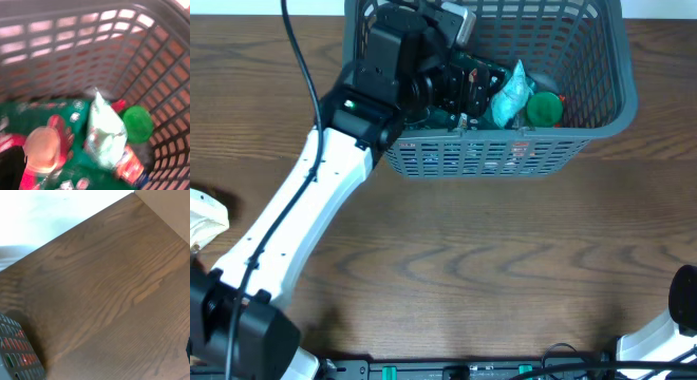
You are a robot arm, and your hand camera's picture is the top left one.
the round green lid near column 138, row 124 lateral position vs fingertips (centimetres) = right: 5.3
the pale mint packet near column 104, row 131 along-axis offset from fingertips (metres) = 0.138
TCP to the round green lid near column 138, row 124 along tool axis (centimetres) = 18.1
